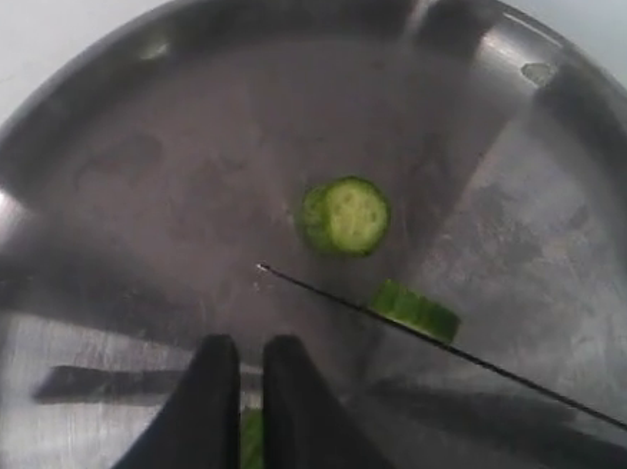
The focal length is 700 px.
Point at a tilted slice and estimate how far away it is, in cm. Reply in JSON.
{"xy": [417, 306], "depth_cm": 22.6}
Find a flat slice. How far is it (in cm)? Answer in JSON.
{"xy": [345, 215], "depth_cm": 21.4}
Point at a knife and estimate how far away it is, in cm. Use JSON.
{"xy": [478, 361], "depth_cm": 23.0}
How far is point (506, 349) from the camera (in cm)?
23.2
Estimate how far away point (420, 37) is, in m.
0.234
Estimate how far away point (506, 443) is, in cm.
23.0
